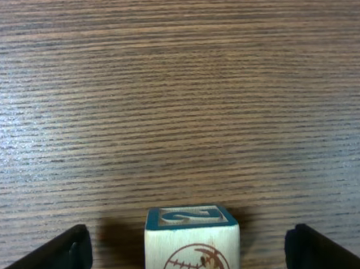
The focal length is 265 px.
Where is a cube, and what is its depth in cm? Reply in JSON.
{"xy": [192, 254], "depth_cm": 7.9}
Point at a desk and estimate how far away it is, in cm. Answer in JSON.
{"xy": [192, 97], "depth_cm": 10.9}
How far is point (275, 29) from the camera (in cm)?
11.3
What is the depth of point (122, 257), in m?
0.106
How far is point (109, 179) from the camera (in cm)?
10.6
